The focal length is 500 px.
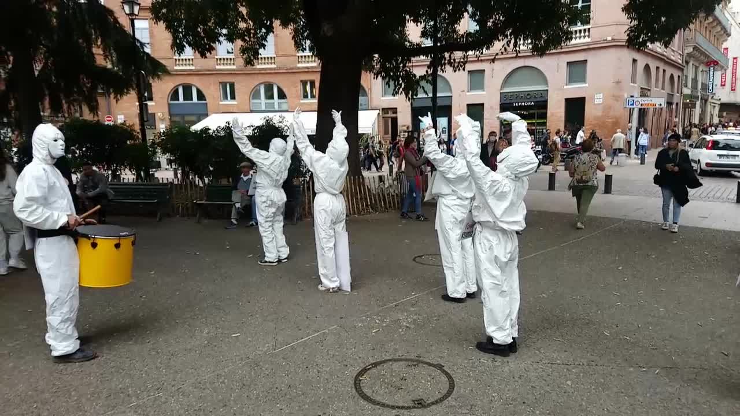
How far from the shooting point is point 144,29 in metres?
32.6

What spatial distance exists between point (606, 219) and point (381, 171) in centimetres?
1371

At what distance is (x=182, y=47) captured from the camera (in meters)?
12.5

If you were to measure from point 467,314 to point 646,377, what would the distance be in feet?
5.65

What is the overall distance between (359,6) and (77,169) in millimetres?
7477

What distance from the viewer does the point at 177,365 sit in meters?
4.07

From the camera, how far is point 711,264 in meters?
6.82

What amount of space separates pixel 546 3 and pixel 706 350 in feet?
27.7

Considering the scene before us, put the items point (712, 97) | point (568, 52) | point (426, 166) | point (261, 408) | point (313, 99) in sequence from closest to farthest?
point (261, 408) < point (426, 166) < point (568, 52) < point (313, 99) < point (712, 97)

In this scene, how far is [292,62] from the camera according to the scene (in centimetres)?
3350

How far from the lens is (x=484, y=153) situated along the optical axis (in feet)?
33.9

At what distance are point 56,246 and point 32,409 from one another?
1215 mm

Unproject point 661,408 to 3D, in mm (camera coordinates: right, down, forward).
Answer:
(1980, 1360, 3398)

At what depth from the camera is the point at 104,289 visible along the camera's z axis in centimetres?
615

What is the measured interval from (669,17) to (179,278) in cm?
963

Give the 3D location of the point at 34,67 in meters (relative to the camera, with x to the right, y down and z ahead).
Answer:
(-7.75, -3.24, 11.59)

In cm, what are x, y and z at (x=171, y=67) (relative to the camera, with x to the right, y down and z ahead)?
(-1318, -930, 3322)

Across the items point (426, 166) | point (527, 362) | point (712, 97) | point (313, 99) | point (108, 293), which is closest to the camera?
point (527, 362)

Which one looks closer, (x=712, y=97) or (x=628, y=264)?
(x=628, y=264)

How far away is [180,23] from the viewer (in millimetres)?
12070

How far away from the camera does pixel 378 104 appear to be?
3403 centimetres

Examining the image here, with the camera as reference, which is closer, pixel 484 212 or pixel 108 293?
pixel 484 212

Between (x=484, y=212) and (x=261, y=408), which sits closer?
(x=261, y=408)
